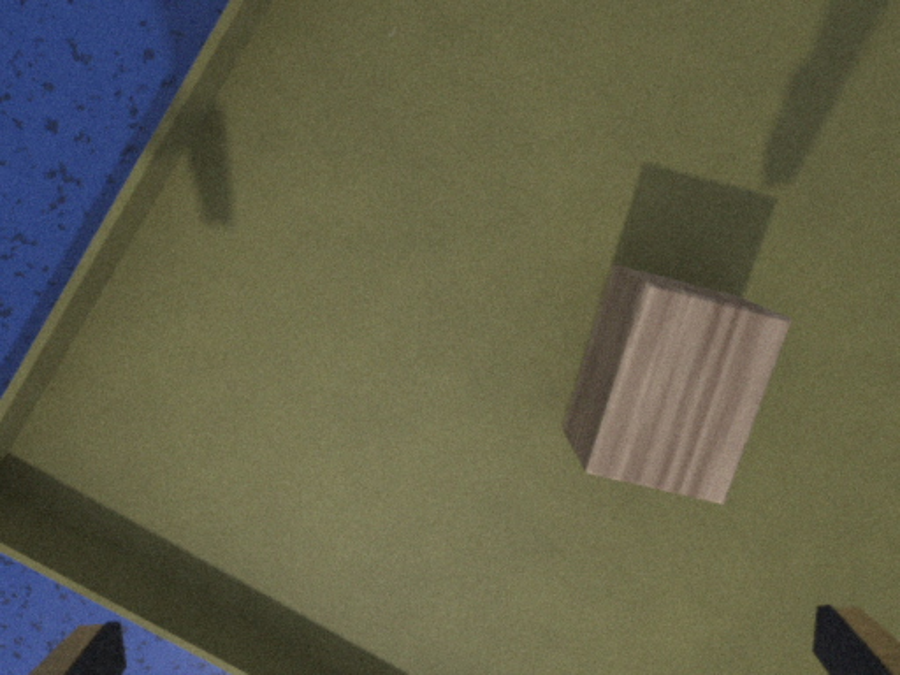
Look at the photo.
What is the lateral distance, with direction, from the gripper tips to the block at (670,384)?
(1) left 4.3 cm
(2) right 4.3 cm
2

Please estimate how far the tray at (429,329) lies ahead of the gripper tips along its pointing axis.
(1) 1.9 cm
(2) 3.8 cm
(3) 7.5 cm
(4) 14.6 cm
3

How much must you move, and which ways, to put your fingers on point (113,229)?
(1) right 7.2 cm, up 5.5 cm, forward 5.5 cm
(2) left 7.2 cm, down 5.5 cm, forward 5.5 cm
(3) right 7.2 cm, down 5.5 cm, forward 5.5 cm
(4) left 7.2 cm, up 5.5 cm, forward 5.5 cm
4

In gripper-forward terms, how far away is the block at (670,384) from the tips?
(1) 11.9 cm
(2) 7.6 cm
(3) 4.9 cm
3

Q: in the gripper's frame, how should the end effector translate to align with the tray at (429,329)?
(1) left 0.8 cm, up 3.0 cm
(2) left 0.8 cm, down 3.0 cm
1

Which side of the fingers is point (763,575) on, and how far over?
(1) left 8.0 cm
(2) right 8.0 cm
2

